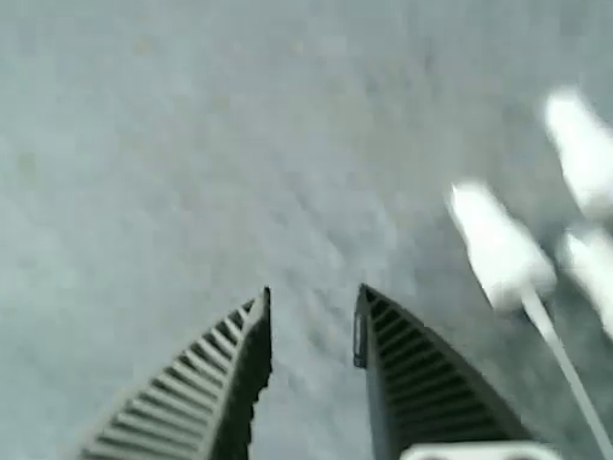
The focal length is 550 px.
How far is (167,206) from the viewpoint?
0.760 ft

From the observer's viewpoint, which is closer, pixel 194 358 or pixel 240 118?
pixel 194 358

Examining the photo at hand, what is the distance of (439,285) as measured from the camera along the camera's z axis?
0.596 ft

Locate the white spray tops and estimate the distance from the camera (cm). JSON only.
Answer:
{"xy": [499, 248], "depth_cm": 17.6}

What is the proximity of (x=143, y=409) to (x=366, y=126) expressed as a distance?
0.150m

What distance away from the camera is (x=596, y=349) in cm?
16.0

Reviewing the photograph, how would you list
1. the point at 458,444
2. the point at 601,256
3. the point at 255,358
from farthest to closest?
the point at 601,256, the point at 255,358, the point at 458,444

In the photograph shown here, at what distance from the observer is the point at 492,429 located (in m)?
0.083

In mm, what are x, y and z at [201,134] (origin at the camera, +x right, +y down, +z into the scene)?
(-46, -42, 240)

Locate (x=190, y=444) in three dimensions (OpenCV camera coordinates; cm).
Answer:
(-1.7, 3.1, 8.2)

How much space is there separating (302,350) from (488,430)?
0.366ft

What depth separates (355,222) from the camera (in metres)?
0.200

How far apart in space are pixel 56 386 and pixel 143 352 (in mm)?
40

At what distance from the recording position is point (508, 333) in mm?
169

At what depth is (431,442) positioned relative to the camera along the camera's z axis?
3.21 inches

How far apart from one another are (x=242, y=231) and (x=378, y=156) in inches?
2.37

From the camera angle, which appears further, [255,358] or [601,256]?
[601,256]

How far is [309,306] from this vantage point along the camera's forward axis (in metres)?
0.194
